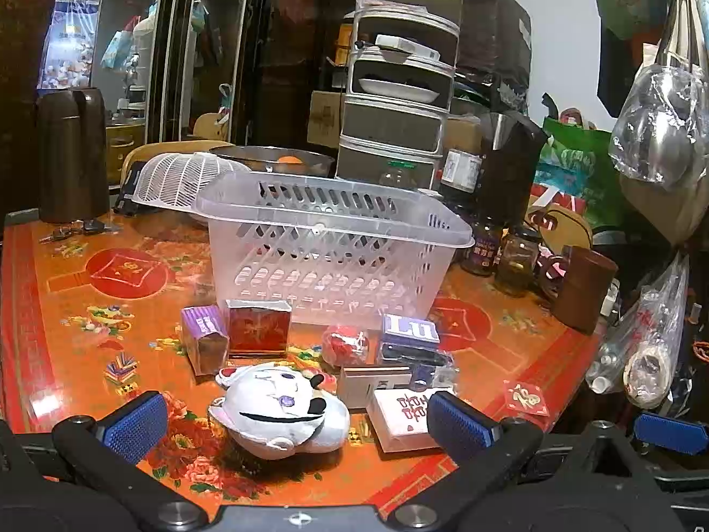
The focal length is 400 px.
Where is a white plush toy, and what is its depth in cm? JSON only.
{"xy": [276, 413], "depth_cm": 24.2}
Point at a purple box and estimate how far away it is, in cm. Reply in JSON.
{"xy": [399, 330], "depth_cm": 36.9}
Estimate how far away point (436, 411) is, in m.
0.130
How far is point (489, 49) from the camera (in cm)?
96.0
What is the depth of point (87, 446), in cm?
8.0
